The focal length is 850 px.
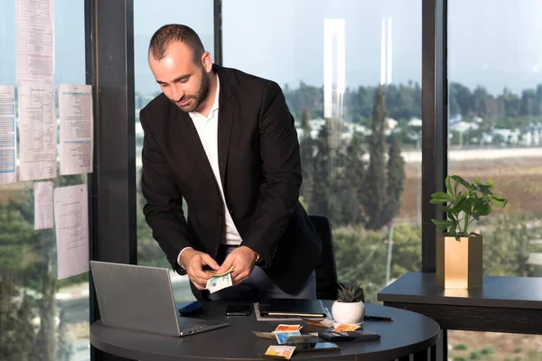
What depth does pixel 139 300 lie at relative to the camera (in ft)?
8.13

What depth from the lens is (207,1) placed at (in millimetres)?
4668

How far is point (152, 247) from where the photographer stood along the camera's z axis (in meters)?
4.16

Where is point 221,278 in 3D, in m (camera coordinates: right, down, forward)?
(-0.15, 0.30, 2.62)

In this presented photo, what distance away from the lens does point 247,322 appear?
2.60 meters

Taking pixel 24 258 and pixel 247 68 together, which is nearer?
pixel 24 258

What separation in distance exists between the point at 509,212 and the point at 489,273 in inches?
12.6

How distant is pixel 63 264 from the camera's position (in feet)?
11.8

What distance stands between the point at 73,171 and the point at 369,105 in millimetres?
1633

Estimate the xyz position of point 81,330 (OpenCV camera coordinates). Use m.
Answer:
(-0.83, 0.66, 3.74)

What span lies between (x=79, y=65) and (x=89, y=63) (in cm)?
8

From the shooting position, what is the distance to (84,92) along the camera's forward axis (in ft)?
12.2

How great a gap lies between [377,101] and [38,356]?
2.13 m

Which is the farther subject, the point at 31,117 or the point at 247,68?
the point at 247,68

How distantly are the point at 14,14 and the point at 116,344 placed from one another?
1.52 m

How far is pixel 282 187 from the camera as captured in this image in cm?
297

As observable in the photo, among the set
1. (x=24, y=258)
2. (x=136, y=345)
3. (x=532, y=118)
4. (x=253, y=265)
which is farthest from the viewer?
(x=532, y=118)

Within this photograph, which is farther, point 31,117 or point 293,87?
point 293,87

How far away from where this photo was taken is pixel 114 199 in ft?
12.4

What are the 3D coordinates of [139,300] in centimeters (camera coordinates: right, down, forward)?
(-38, 35, 247)

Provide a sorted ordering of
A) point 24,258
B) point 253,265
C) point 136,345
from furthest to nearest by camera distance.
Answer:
1. point 24,258
2. point 253,265
3. point 136,345

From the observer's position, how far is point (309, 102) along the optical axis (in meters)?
4.59

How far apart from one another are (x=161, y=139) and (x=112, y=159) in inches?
29.5
